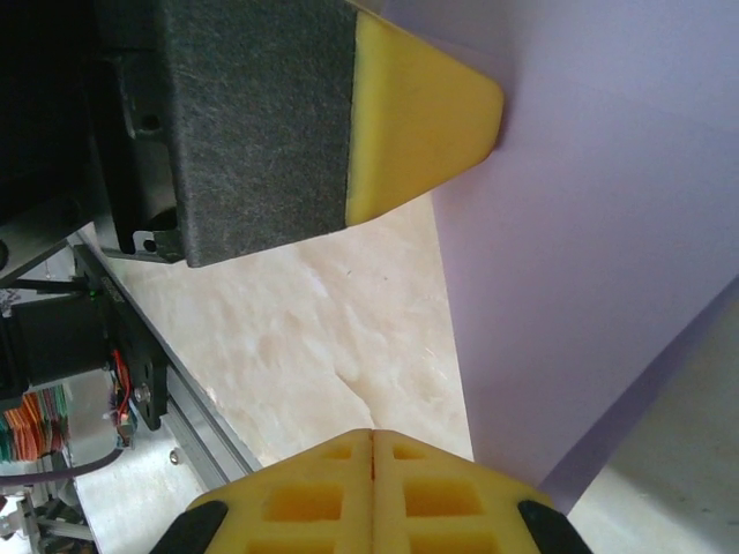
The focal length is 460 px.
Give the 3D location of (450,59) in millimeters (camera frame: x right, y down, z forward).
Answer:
(14, -39, 80)

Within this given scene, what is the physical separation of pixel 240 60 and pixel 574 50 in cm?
6.3

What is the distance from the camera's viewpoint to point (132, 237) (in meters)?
0.097

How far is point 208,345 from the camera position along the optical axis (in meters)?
0.245

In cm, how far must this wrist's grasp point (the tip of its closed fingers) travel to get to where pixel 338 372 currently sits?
6.9

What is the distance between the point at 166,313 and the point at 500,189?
9.59 inches

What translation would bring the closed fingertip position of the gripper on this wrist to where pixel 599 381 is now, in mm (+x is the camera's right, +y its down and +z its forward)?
(47, -15, 1)

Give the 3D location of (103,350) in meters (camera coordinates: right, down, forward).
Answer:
(-0.205, 0.053, 0.347)

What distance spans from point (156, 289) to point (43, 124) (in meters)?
0.234

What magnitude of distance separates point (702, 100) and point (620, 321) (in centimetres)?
4.1

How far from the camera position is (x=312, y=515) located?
0.073m

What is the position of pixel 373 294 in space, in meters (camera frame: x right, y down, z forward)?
(0.001, 0.004, 0.141)

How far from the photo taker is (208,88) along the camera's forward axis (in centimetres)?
7.2

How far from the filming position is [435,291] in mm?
123

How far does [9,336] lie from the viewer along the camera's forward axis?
0.995 feet

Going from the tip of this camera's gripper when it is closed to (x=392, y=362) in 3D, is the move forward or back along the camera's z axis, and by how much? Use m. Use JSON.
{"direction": "forward", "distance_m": 0.047}

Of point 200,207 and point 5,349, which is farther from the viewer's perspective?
point 5,349

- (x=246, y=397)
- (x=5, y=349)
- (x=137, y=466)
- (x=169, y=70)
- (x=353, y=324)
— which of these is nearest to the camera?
(x=169, y=70)

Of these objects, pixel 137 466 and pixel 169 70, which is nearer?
pixel 169 70

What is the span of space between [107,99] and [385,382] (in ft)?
0.342

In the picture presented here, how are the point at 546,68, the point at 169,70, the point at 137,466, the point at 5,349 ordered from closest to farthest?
the point at 169,70 → the point at 546,68 → the point at 5,349 → the point at 137,466

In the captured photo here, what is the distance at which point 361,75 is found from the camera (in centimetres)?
7.2

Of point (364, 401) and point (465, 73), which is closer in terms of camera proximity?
point (465, 73)

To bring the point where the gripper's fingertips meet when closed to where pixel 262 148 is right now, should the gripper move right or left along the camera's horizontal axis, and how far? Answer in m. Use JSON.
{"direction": "left", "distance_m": 0.019}

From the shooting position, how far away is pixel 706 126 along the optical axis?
0.074 m

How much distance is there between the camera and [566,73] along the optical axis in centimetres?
8.9

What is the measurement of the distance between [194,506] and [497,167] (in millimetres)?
88
